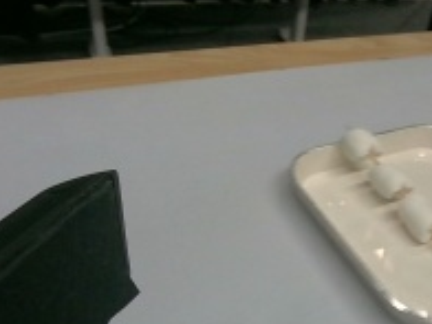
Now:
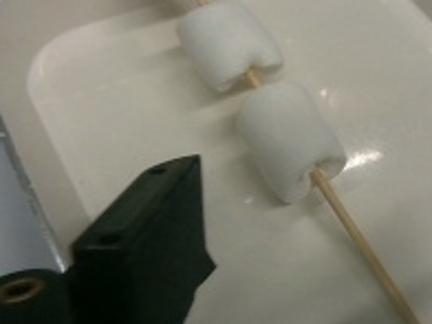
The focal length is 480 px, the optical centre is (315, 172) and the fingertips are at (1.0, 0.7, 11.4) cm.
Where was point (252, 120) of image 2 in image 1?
[406, 207]
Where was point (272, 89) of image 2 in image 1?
[413, 196]
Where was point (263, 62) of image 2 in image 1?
[407, 186]
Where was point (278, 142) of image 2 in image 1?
[419, 216]
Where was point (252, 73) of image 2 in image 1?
[403, 191]
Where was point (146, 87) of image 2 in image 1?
[349, 198]
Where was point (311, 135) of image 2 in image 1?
[431, 214]
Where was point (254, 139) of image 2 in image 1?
[407, 215]
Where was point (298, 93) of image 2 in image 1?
[424, 198]
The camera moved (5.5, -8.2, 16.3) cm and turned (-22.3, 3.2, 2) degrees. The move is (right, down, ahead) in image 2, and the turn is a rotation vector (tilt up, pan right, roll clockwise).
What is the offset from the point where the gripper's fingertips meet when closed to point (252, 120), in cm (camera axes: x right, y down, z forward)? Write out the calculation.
Same point in image 1: (406, 207)
Lens distortion: small
Corrected for the turn = (406, 207) rotated by (22.3, -3.2, -2) degrees = (380, 12)
Parallax in x = 380 - 252 = 128 px
Pixels from centre = 380 - 315 = 65 px
Depth = (focal length * move right - pixels from centre * move ahead) / parallax = (480 * 5.5 - 65 * 16.3) / 128 = (2640 - 1059.5) / 128 = 1580.5 / 128 = 12.3 cm
Right of the camera = (x - centre x) * depth / focal length = (252 - 315) * 12.3 / 480 = -1.6 cm
Down from the camera = (y - centre y) * depth / focal length = (120 - 172) * 12.3 / 480 = -1.3 cm
From the fingertips = (right, down, depth) - fingertips = (-1.6, -1.3, 12.3) - (1.0, 0.7, 11.4) = (-2.6, -2.0, 0.9) cm
If I closed now, would that point be between the fingertips? no
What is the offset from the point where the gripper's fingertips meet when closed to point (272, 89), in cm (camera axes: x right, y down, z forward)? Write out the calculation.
Same point in image 1: (413, 196)
Lens distortion: small
Corrected for the turn = (413, 196) rotated by (22.3, -3.2, -2) degrees = (387, 0)
Parallax in x = 387 - 272 = 115 px
Pixels from centre = 387 - 315 = 72 px
Depth = (focal length * move right - pixels from centre * move ahead) / parallax = (480 * 5.5 - 72 * 16.3) / 115 = (2640 - 1173.6) / 115 = 1466.4 / 115 = 12.8 cm
Right of the camera = (x - centre x) * depth / focal length = (272 - 315) * 12.8 / 480 = -1.1 cm
Down from the camera = (y - centre y) * depth / focal length = (89 - 172) * 12.8 / 480 = -2.2 cm
From the fingertips = (right, down, depth) - fingertips = (-1.1, -2.2, 12.8) - (1.0, 0.7, 11.4) = (-2.1, -2.9, 1.4) cm
If I closed now, would that point be between the fingertips? no
